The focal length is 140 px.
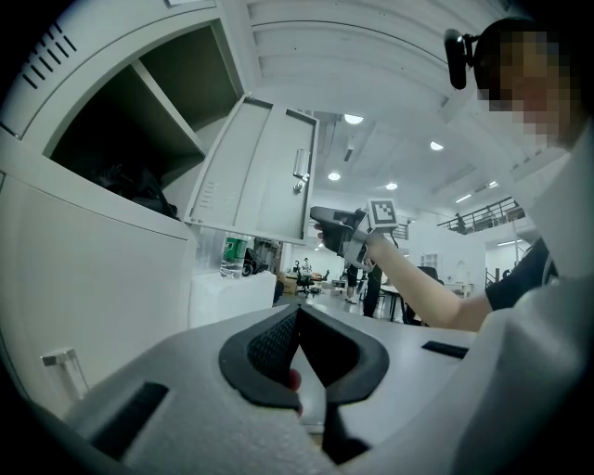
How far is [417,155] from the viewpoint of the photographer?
3.300 meters

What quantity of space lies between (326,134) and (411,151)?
275.3cm

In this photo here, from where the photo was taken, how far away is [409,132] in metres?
0.925

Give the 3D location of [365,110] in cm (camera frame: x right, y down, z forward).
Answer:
(56.6, -104.4, 88.0)

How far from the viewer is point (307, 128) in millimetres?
374

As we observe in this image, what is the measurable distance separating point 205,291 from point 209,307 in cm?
3.7

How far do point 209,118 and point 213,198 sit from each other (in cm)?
35.9

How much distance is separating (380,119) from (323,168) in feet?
14.252

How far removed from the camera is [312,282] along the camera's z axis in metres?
4.611

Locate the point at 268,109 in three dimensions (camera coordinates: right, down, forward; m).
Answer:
(-0.090, -0.390, 0.342)

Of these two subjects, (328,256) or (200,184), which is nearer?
(200,184)

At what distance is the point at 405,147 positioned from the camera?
3.230 m

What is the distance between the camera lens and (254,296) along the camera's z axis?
19.02 inches

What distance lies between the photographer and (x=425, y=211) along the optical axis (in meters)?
5.428

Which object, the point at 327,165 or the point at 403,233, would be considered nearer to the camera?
the point at 327,165

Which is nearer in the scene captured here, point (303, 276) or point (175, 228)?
point (175, 228)

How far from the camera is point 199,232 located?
27.1 cm

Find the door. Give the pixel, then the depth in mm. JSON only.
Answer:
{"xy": [251, 172], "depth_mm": 298}
